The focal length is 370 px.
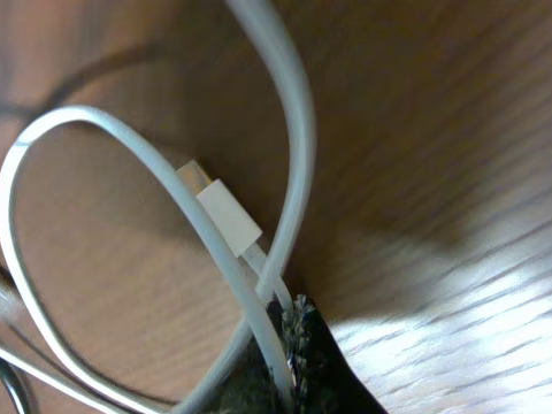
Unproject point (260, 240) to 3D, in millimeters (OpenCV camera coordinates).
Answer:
(-4, 8, 93)

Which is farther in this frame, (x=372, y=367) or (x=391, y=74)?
(x=372, y=367)

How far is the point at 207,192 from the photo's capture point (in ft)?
0.291

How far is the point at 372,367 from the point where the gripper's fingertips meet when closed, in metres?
0.027

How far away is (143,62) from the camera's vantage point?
8.2 centimetres

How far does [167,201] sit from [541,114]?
8.3 centimetres

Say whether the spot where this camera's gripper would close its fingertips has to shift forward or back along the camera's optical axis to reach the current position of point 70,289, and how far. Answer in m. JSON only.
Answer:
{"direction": "forward", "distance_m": 0.024}

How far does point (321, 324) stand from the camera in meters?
0.082

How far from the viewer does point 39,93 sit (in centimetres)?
9.3

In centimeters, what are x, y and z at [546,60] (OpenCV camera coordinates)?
(4.7, -2.6, 6.3)

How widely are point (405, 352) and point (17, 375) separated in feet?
0.486

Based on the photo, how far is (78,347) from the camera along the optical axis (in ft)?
0.428

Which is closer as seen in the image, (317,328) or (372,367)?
(317,328)

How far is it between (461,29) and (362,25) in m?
0.017

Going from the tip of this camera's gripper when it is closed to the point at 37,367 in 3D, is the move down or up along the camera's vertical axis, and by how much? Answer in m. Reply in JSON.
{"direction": "down", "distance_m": 0.027}

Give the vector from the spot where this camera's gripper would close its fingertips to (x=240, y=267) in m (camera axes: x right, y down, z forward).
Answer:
(-0.010, -0.020, -0.004)

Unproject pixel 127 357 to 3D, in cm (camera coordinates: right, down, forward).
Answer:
(-5.0, 5.0, 12.6)

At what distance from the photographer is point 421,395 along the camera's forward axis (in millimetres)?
100

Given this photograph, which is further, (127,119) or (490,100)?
(127,119)

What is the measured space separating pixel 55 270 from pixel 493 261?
0.122 metres

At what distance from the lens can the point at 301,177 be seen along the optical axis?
0.084 meters

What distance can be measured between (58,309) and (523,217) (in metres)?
0.137

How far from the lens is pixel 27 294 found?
12.6cm

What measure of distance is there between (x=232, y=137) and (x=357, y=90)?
0.095 ft

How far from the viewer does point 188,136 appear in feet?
0.285
